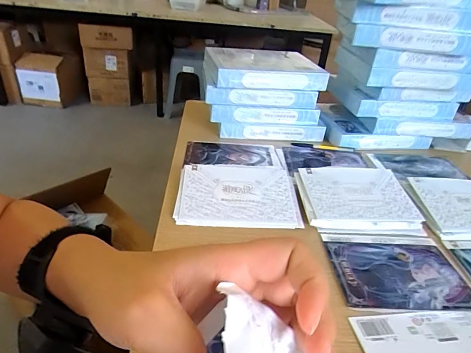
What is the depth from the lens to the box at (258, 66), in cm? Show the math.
Opposite edges: (205, 68), (329, 73)
True span across the line of sight ≈ 28.3 cm
Span in the image = √((329 − 205)² + (73 − 68)²) = 124 px
Focal length ≈ 340 px
Depth = focal length × true span / span in the image = 340 × 28.3 / 124 = 77.6 cm
